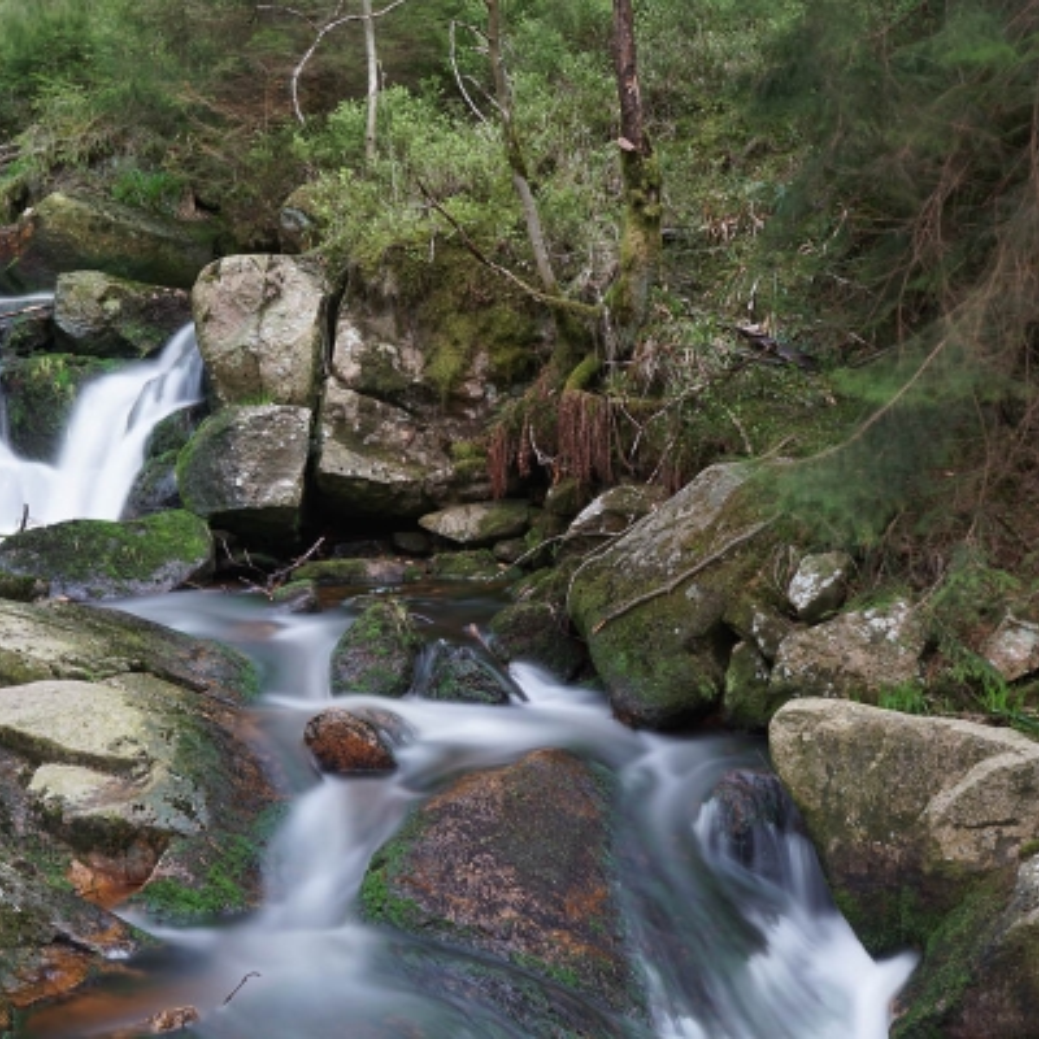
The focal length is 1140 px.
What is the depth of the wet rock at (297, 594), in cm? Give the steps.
Edge pixels: (269, 598), (319, 598)
True span ≈ 36.4 cm
Span in the image = 319 − 269 = 50 px
Distance = focal length × true span / span in the image = 1140 × 36.4 / 50 = 829.9 cm
